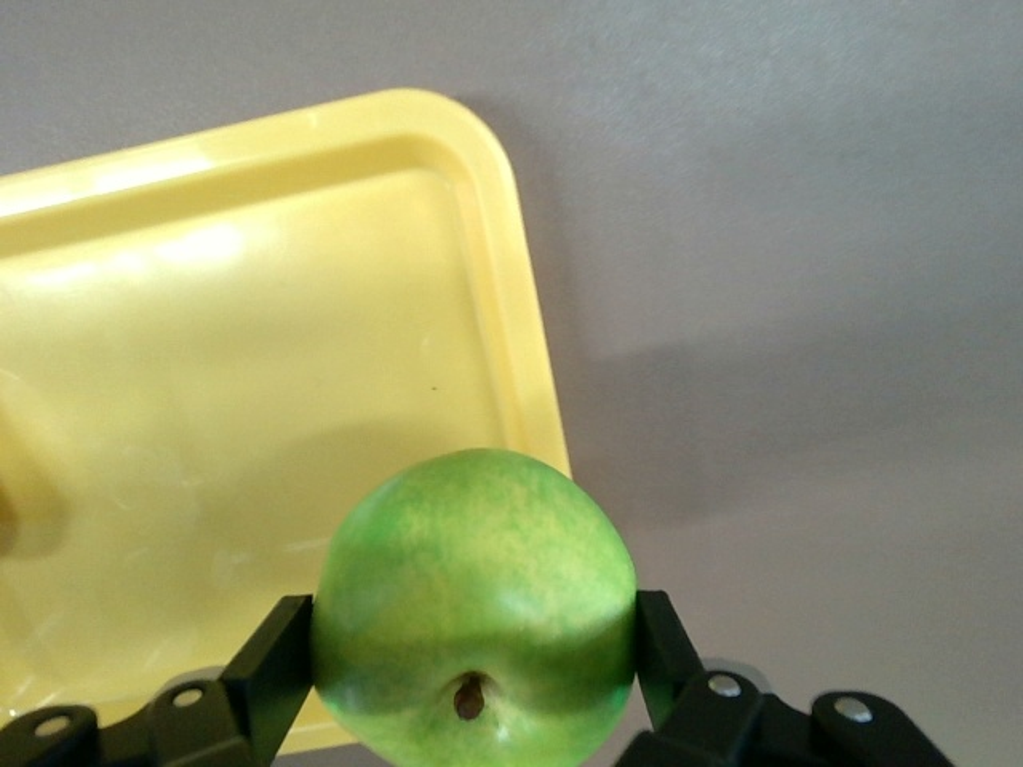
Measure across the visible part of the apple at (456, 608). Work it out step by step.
Actual span ≈ 7.3 cm
Edges: (314, 608), (635, 608)
Span in the image = 635 - 314 = 321 px
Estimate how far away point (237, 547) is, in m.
0.282
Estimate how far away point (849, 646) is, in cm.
30.5
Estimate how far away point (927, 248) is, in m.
0.245
